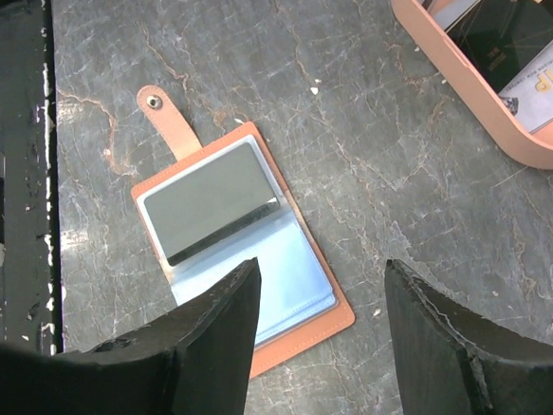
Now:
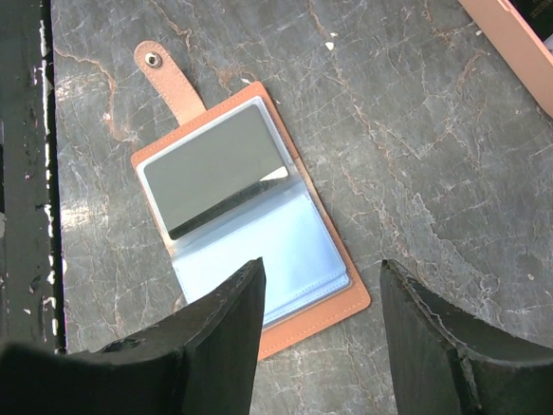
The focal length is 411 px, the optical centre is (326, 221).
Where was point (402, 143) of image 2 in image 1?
[380, 177]
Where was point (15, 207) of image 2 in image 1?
[15, 237]
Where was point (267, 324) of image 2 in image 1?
[260, 342]
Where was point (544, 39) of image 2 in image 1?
[500, 88]
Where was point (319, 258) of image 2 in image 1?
[308, 280]
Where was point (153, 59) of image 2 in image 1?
[154, 101]
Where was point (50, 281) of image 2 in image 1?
[49, 308]
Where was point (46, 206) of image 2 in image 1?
[47, 236]
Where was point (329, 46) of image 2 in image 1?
[314, 90]
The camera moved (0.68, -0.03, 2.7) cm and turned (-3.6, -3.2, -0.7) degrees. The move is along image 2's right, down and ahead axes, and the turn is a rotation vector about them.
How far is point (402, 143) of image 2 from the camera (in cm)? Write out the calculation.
Same point in image 1: (380, 177)
Lens distortion: small
Without the rotation = (380, 177) rotated by (3.6, 3.2, 0.7) degrees = (405, 151)
Shift in y = 151 - 143 = 8 px, too small to triangulate
Depth by eye ≈ 24.8 cm
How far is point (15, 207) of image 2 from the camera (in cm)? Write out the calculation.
Same point in image 1: (15, 237)
Lens distortion: small
Without the rotation = (15, 237) rotated by (3.6, 3.2, 0.7) degrees = (50, 208)
Shift in x = 50 - 15 = 35 px
Pixels from centre = 50 - 326 = -276 px
Depth = (focal length * move right - pixels from centre * move ahead) / shift = (411 * 0.68 - (-276) * 2.7) / 35 = (279.48 - (-745.2)) / 35 = 1024.68 / 35 = 29.3 cm
